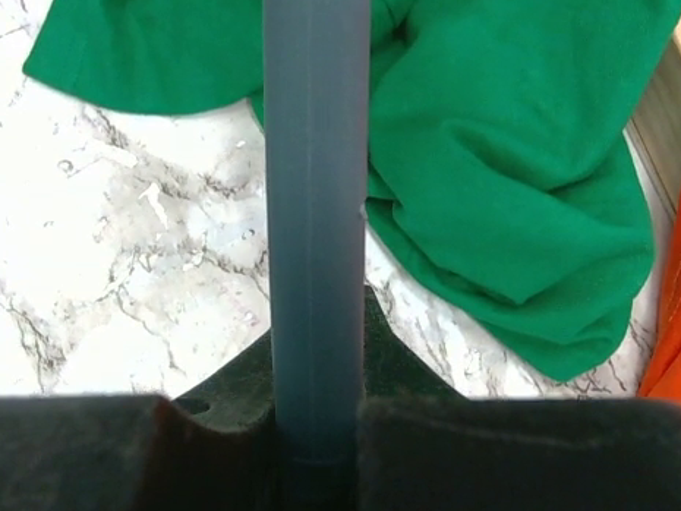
(1) Estimate the distance from the camera to the t-shirt at [519, 60].
(A) 3.0 inches
(B) 9.3 inches
(C) 5.3 inches
Solution: (B) 9.3 inches
(2) Which is further off, the spot at [60, 204] or the spot at [564, 243]?
(A) the spot at [60, 204]
(B) the spot at [564, 243]
Solution: (A) the spot at [60, 204]
(3) Give the depth of the spot at [441, 170] relative to the camera.
(A) 8.3 inches
(B) 5.7 inches
(C) 4.0 inches
Solution: (A) 8.3 inches
(4) Has the spot at [202, 377] got more than 20 inches of space between it and the camera?
(A) Yes
(B) No
Solution: (B) No
(5) How far apart are the spot at [245, 112] and the t-shirt at [519, 60] in real space, point to point?
(A) 4.8 inches
(B) 7.4 inches
Solution: (A) 4.8 inches
(6) Taking 6 inches as the threshold, is the spot at [245, 112] beyond it from the camera?
(A) No
(B) Yes
Solution: (B) Yes
(7) How far does the camera sit from the spot at [154, 32]?
(A) 26.3 inches
(B) 18.7 inches
(C) 9.4 inches
(D) 13.3 inches
Solution: (C) 9.4 inches
